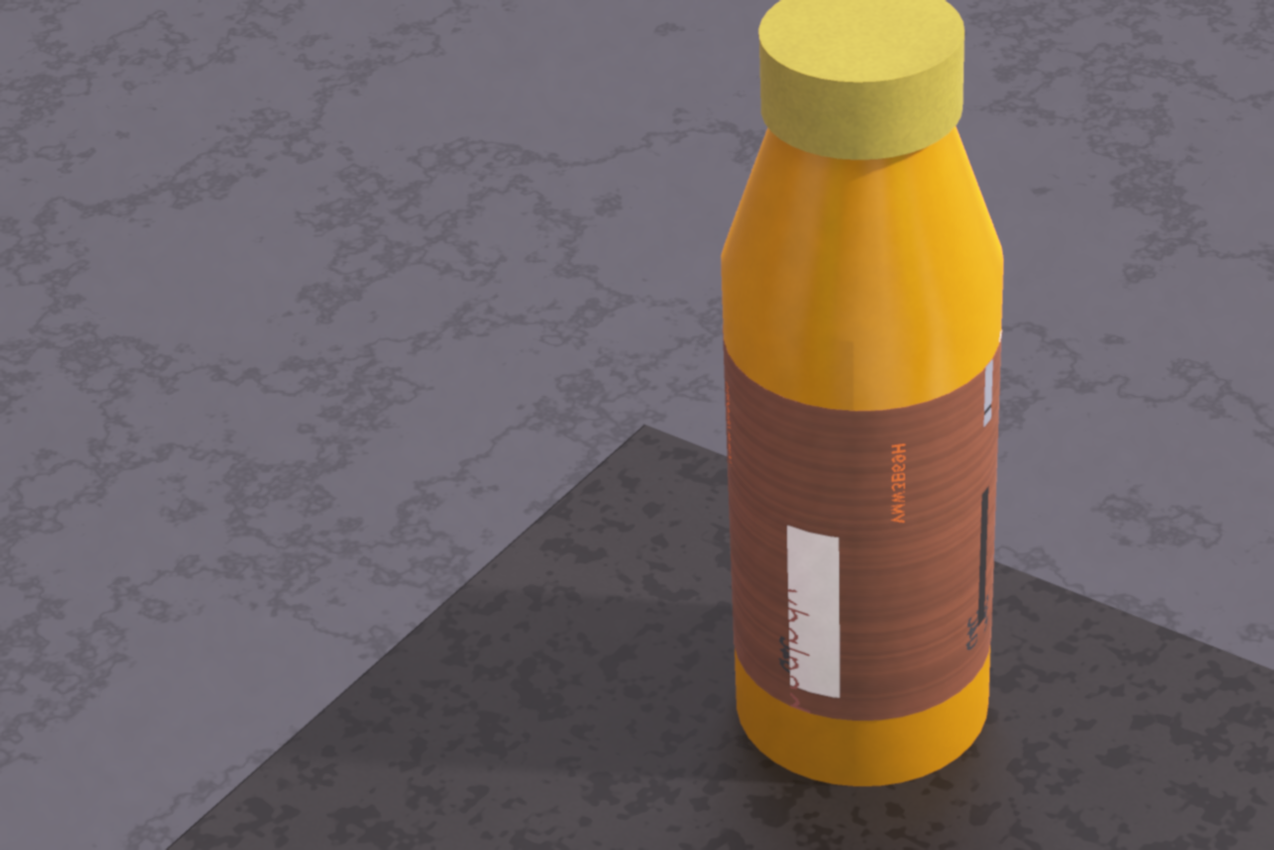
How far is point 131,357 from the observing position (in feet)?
6.94

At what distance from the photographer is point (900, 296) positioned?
1.429 ft

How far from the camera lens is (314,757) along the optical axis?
1.654 ft

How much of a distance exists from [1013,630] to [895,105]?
0.13 meters

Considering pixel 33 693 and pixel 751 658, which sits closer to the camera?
pixel 751 658

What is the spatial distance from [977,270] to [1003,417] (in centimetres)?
158.0

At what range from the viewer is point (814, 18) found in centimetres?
43.4

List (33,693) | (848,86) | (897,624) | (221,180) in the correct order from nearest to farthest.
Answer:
1. (848,86)
2. (897,624)
3. (33,693)
4. (221,180)

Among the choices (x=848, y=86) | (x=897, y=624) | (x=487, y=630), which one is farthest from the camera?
(x=487, y=630)

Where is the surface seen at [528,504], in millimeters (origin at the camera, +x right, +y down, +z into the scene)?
(-73, 53, 1958)

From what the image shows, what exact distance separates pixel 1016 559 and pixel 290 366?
1.799 feet

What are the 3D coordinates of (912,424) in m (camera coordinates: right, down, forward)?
(0.042, 0.000, 0.448)

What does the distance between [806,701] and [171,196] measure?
6.091 feet

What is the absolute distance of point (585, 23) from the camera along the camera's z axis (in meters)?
2.47

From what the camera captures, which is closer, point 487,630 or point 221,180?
point 487,630

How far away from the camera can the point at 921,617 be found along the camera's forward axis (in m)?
0.47

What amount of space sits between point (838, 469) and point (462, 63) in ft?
6.59

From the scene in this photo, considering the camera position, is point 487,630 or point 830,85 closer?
point 830,85

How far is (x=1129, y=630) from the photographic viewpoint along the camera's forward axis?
52.1cm

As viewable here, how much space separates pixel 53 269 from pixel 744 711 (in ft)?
5.83

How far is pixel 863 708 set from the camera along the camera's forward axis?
0.48 m

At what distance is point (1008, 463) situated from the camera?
1969 millimetres

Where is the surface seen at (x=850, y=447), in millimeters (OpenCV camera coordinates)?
(33, 3, 449)
